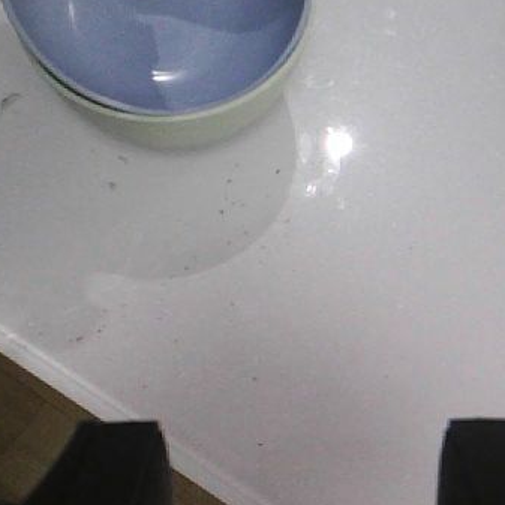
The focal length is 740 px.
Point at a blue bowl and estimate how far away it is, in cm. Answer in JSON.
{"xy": [158, 24], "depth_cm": 38.2}
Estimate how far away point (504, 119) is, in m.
0.39
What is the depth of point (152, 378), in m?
0.33
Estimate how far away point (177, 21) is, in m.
0.38
